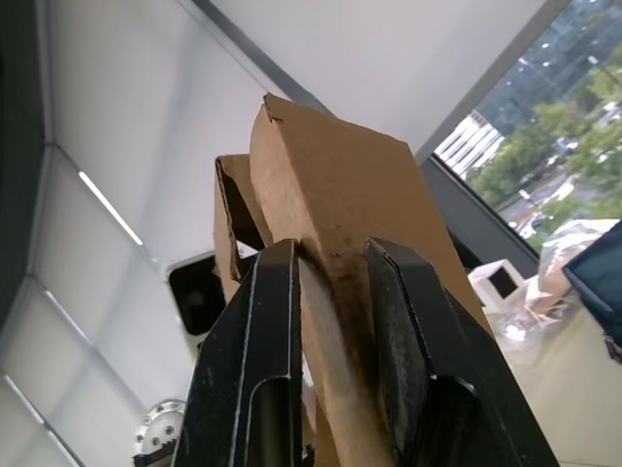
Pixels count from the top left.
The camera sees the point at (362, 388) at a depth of 9cm.
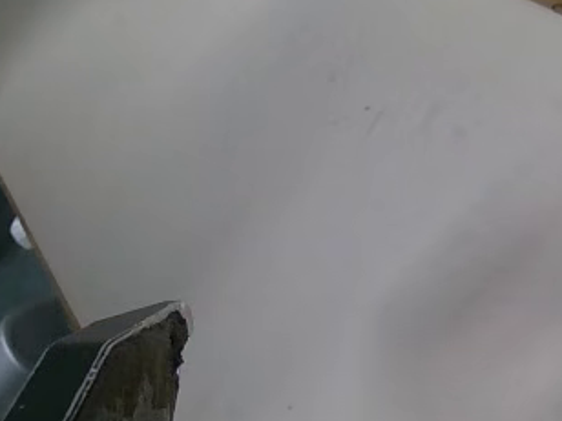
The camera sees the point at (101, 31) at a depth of 30cm.
